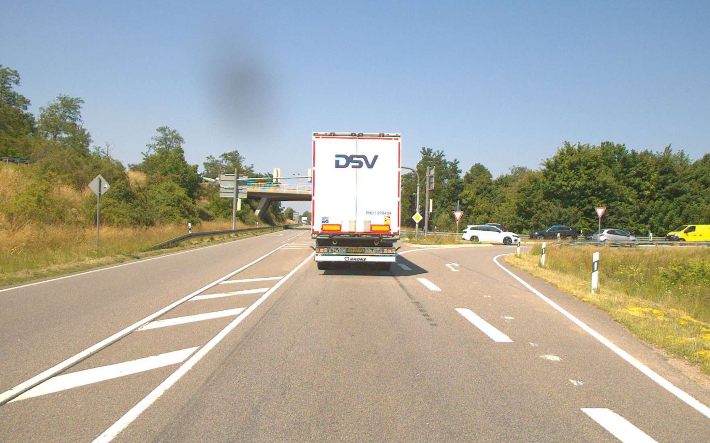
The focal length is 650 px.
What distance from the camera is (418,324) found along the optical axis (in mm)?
9857

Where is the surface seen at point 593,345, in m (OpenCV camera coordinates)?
(3.10, 1.53, 8.42)

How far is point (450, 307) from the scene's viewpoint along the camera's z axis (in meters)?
12.0

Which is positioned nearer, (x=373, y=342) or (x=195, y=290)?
(x=373, y=342)

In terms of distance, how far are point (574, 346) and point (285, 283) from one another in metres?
8.71

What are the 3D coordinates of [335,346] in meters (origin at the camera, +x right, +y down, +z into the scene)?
(-0.24, 1.48, 8.02)

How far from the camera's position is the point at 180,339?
8367 millimetres

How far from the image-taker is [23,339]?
27.4ft

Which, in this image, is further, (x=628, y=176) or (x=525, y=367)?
(x=628, y=176)

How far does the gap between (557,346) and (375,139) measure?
37.0 feet

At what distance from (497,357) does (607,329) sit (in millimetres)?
3121

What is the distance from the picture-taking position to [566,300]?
44.6 feet

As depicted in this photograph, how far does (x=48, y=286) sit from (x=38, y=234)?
14.9 metres

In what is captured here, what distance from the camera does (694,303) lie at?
13.0 metres

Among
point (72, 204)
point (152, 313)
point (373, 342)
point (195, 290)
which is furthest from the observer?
point (72, 204)

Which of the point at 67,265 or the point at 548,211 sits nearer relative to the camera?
the point at 67,265

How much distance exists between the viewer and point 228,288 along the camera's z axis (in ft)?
47.8

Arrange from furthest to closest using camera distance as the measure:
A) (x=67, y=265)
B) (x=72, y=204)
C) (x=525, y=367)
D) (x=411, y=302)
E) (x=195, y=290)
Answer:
(x=72, y=204), (x=67, y=265), (x=195, y=290), (x=411, y=302), (x=525, y=367)

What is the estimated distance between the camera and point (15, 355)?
7.36m

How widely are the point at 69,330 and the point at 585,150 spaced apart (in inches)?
2679

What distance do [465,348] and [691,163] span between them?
75727 mm

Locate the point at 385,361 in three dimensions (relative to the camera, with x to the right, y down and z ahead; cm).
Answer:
(34, 149, 722)

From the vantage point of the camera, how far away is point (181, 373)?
21.2 feet
